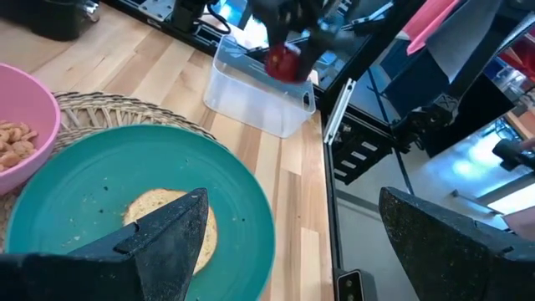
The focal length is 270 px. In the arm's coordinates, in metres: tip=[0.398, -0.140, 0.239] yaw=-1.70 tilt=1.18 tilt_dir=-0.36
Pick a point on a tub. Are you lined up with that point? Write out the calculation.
Tub: at (260, 96)
Where the gripper would land, going straight down: below the image
Gap right in the image ≈ 0.056 m
Gap up in the image ≈ 0.322 m
Image right, in the arm's axes = (cos(yaw), sin(yaw)) = (cos(-1.70), sin(-1.70)) = (-0.129, -0.992)
Image up, in the arm's axes = (-sin(yaw), cos(yaw)) = (0.992, -0.129)
Move = gap right · image right + gap up · image up = 0.056 · (-0.129, -0.992) + 0.322 · (0.992, -0.129) = (0.312, -0.097) m
Target = tip + move = (0.398, -0.140) + (0.312, -0.097) = (0.710, -0.237) m
Length of the move = √(0.312² + (-0.097)²) = 0.327 m
Lined up (within 0.02 m)? 0.327 ≥ 0.02, so no
